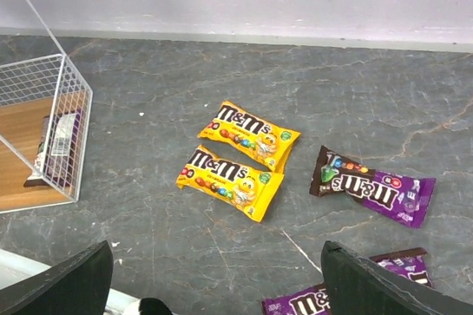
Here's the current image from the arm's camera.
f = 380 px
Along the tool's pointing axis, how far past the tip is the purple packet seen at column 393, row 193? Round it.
roughly 0.19 metres
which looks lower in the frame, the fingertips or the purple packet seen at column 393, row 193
the fingertips
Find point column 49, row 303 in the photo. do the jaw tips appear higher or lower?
higher
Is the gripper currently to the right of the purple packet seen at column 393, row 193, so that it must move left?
nope
